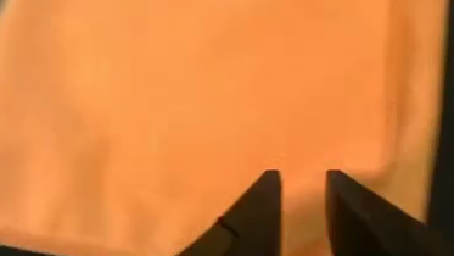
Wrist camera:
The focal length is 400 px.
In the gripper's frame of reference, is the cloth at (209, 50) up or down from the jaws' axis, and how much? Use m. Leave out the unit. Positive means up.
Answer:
0.026
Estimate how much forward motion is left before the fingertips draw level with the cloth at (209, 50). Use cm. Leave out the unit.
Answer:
7.6
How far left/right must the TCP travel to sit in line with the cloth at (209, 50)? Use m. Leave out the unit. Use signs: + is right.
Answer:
-0.036
